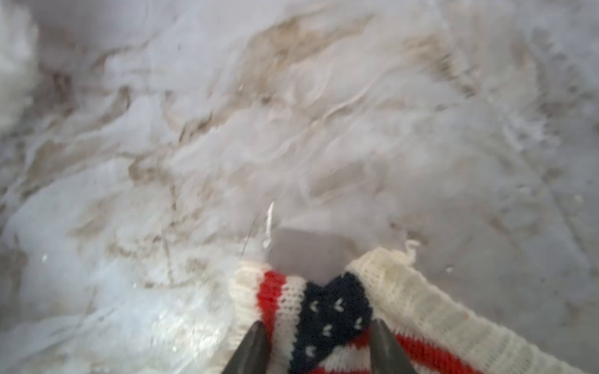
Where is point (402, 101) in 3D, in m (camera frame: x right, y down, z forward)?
(0.043, -0.033, 0.109)

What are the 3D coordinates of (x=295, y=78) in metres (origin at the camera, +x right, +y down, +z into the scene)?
(-0.001, -0.044, 0.119)

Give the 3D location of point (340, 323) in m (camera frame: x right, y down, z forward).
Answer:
(0.014, 0.044, 0.095)

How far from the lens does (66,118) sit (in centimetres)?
14.1

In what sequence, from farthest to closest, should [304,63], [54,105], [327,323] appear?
[54,105]
[304,63]
[327,323]

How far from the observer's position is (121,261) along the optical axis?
13.2cm

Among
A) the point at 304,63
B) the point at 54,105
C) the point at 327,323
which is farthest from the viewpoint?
the point at 54,105

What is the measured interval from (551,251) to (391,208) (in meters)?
0.06

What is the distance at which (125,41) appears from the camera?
0.14 metres

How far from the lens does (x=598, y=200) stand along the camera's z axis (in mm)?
93

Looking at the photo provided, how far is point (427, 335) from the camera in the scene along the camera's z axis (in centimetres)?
9.5

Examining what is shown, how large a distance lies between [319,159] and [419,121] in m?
0.04

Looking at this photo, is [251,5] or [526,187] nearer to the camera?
[526,187]

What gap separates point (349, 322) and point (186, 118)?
106mm

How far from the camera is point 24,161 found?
14.5cm

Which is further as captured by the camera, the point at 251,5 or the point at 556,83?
the point at 251,5

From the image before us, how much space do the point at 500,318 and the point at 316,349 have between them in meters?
0.07

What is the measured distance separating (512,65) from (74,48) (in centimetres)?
20.0

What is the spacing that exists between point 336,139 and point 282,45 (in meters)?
0.05

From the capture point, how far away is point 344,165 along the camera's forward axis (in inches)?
4.44

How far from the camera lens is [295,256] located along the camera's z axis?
11.6cm

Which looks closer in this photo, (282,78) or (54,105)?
(282,78)

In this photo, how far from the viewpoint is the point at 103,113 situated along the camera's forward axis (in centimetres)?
13.7
